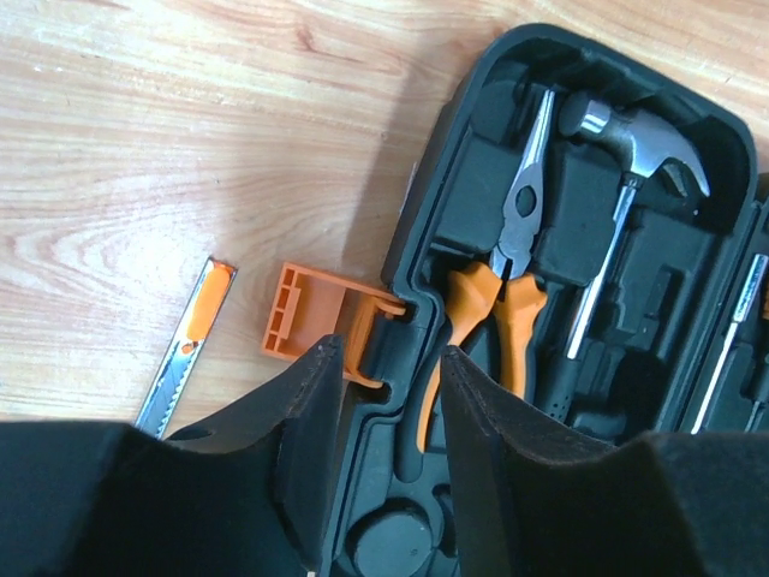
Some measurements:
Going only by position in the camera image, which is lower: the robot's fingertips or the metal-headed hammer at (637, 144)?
the robot's fingertips

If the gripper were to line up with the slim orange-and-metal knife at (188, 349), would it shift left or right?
left

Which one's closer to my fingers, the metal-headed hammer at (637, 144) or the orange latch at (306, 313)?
the orange latch

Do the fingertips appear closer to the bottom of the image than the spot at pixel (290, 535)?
no

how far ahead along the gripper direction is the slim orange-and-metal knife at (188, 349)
1.4 cm

